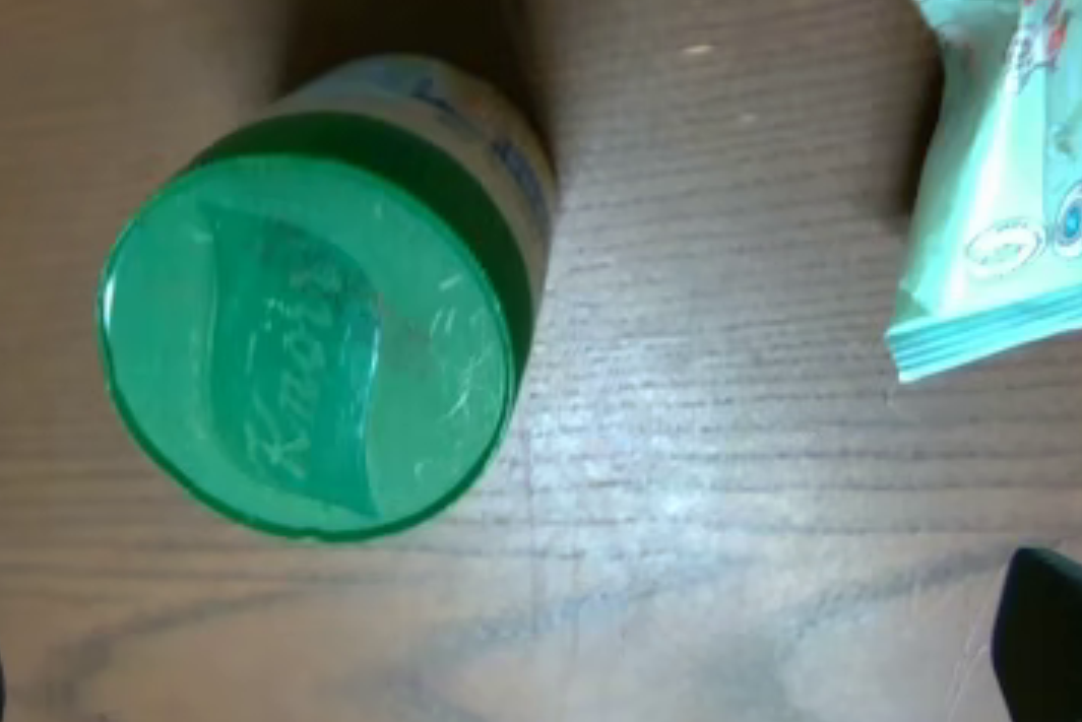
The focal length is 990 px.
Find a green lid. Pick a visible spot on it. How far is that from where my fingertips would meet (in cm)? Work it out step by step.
Where the fingertips would meet: at (470, 663), depth ≈ 9.5 cm
Green lid: at (309, 348), depth ≈ 14.5 cm
Forward = object depth - fingertip depth = 14.5 - 9.5 = 5.0 cm
Right of the fingertips ≈ -2.4 cm
Down from the fingertips ≈ -2.8 cm
Distance = sqrt(forward^2 + right^2 + down^2) = sqrt(5.0^2 + (-2.4)^2 + (-2.8)^2) = 6.2 cm
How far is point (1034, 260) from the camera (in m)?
0.17
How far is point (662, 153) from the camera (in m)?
0.21
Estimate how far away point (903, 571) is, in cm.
24.2
